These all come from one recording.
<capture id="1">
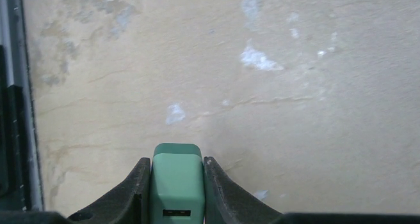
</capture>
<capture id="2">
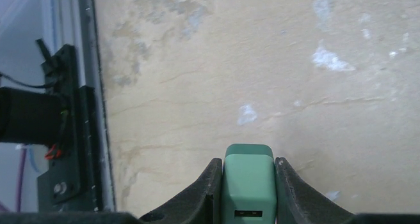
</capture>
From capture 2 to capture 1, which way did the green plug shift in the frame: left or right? left
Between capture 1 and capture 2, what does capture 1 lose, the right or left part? left
